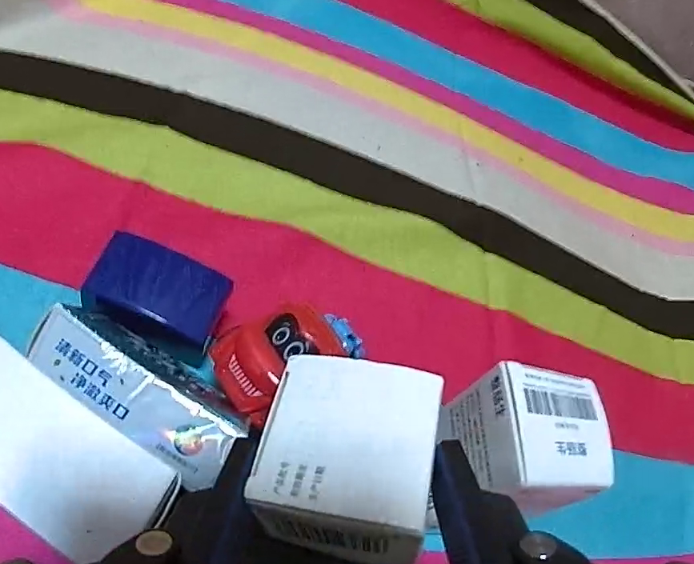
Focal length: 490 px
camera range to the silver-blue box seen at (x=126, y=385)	12.5 cm
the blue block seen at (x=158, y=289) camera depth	15.8 cm
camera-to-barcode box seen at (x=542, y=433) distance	12.6 cm
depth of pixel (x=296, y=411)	10.8 cm
